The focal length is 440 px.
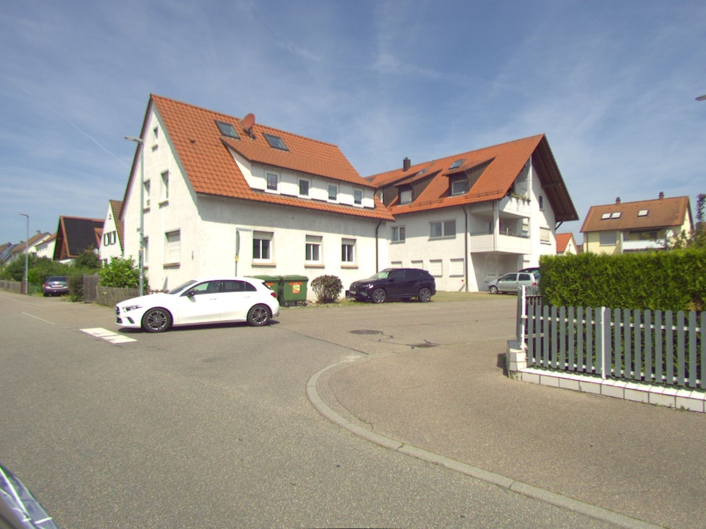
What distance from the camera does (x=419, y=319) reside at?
1529cm

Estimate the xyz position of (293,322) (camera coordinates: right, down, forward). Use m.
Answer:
(-1.89, 1.80, 13.98)

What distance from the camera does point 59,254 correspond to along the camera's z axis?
63.1 m

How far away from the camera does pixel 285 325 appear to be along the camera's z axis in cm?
1313

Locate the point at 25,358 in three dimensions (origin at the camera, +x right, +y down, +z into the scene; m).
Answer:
(-5.93, 1.65, 8.04)

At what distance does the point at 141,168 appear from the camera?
71.7 ft

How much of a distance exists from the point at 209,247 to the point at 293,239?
4.11 metres

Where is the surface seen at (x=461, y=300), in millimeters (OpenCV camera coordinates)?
(6115, 1966, 24759)

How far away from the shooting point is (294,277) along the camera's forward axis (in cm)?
1882

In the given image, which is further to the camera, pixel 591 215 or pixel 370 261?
pixel 591 215

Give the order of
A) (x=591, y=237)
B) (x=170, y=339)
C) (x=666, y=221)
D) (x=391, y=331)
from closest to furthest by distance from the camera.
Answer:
1. (x=170, y=339)
2. (x=391, y=331)
3. (x=666, y=221)
4. (x=591, y=237)

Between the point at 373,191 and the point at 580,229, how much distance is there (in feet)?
132

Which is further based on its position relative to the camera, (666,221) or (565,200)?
(666,221)

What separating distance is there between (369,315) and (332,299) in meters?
3.50

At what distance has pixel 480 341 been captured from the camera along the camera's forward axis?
10.3m

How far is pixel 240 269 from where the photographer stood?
60.8 feet

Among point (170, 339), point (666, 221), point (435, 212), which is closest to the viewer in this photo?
point (170, 339)

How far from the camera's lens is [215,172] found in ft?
61.5

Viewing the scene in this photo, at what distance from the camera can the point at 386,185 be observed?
123 feet

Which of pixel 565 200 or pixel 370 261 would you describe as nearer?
pixel 370 261

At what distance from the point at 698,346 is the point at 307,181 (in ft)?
59.8

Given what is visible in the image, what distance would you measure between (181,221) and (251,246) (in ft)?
9.86

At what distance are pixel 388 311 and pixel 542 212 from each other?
2442 cm
